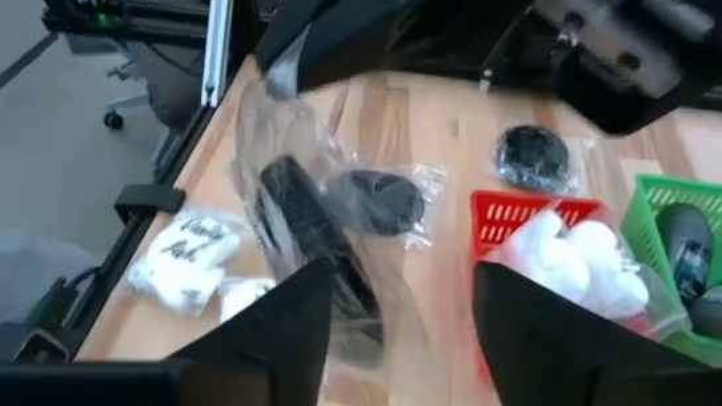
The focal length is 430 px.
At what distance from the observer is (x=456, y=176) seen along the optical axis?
44.3cm

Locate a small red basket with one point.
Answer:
[521, 218]

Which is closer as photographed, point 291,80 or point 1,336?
point 291,80

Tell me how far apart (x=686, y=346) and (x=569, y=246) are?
3.75 inches

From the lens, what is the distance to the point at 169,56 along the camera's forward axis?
2.504ft

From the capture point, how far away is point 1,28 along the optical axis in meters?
2.066

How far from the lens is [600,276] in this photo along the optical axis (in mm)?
297

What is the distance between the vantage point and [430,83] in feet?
1.770

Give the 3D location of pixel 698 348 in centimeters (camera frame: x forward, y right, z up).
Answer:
(28.3, 22.2, -9.5)

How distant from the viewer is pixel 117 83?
1.828 metres

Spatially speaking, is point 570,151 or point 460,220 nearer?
point 460,220

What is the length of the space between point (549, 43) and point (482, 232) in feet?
0.879

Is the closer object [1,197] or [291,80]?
[291,80]

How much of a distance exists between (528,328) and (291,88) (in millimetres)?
73

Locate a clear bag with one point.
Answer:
(323,226)

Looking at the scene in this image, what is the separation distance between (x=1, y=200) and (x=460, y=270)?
167.5 cm

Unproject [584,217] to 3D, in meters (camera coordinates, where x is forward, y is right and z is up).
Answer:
(0.359, 0.186, -0.012)

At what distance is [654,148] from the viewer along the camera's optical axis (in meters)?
0.480

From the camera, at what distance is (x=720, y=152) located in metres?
0.481
